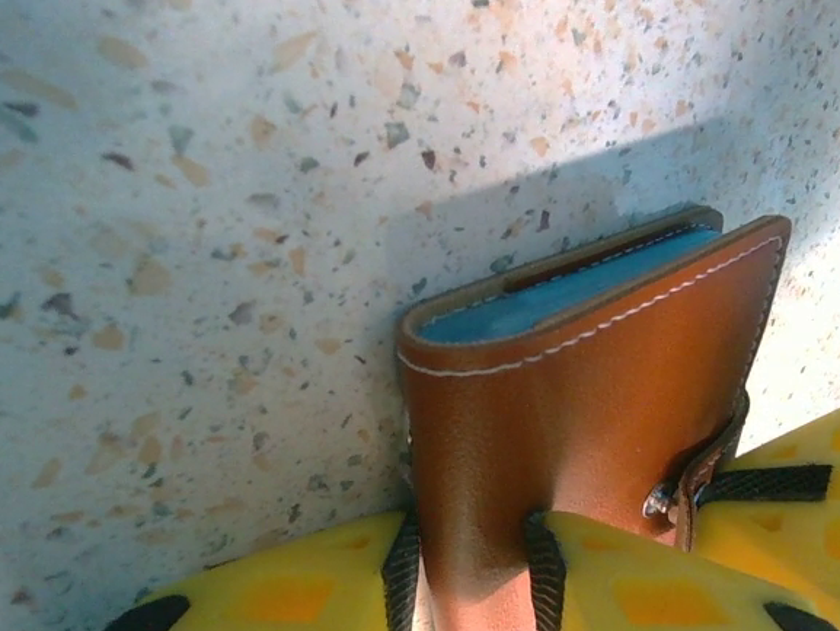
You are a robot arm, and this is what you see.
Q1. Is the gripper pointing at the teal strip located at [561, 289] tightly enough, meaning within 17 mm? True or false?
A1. False

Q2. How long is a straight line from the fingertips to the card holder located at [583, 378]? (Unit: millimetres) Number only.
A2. 34

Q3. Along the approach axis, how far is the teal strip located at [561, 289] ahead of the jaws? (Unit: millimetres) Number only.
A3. 11

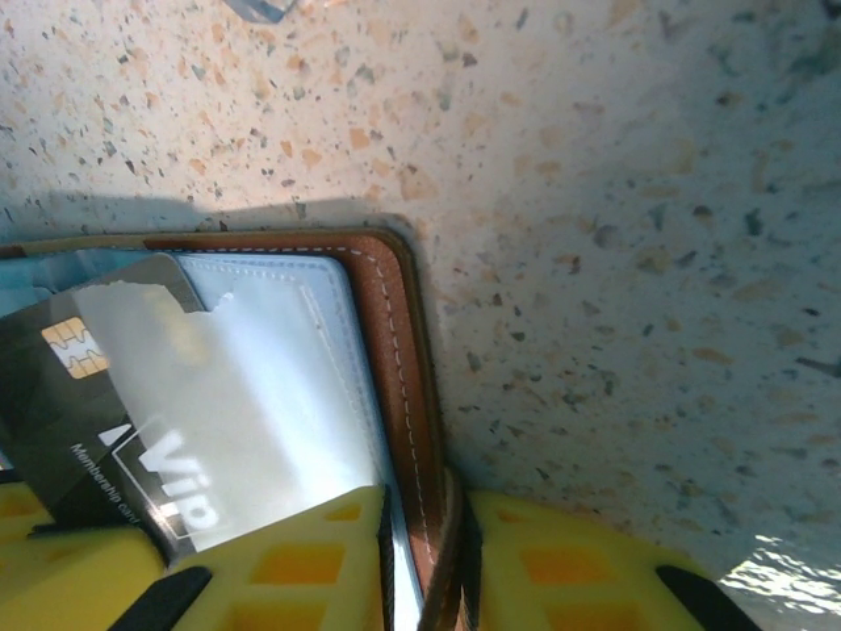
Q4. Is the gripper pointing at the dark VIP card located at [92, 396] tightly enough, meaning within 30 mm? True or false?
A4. False

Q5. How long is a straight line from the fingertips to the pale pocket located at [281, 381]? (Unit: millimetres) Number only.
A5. 35

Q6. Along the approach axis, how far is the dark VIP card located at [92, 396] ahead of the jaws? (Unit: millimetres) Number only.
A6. 17

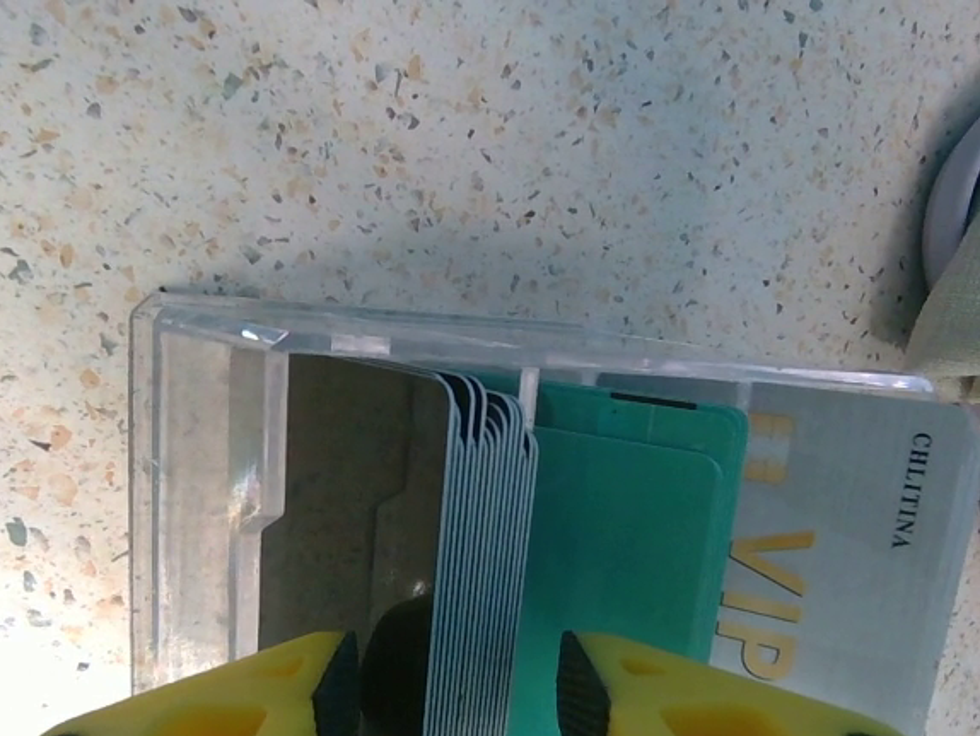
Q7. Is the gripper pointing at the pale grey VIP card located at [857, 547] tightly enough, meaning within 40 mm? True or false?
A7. False

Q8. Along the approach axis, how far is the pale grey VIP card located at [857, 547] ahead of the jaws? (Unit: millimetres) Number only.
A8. 14

